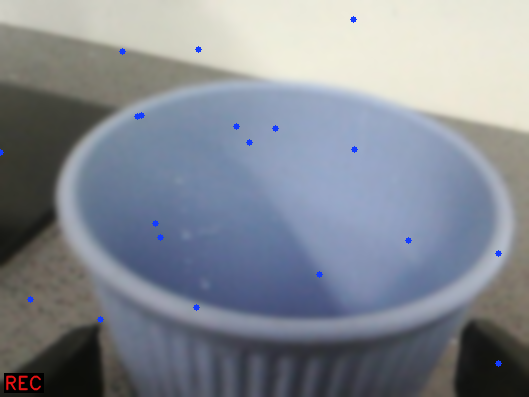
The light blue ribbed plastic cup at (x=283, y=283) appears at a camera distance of 14.6 cm.
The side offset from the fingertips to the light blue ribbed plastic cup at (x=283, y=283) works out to 0.1 cm to the left.
